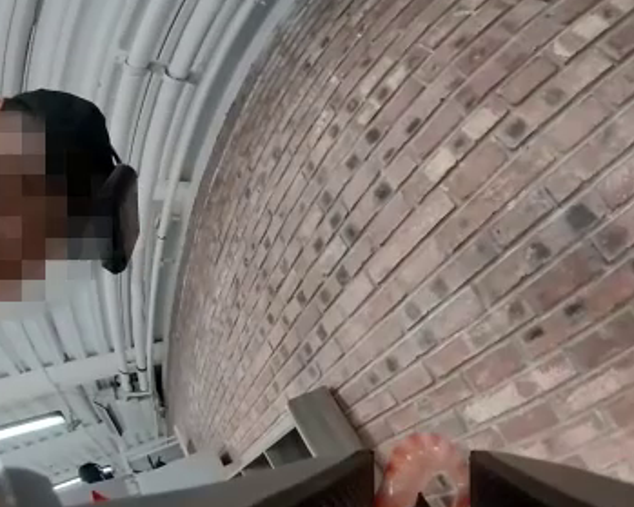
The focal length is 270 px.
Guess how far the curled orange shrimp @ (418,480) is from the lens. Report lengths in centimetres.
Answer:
7.8 centimetres
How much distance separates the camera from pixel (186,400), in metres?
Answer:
2.193 metres
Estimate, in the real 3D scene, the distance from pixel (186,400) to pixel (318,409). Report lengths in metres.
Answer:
2.126 metres
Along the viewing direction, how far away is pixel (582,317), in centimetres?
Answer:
26.1 centimetres
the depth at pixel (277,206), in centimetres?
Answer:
89.2 centimetres
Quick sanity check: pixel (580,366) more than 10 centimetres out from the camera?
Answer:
yes
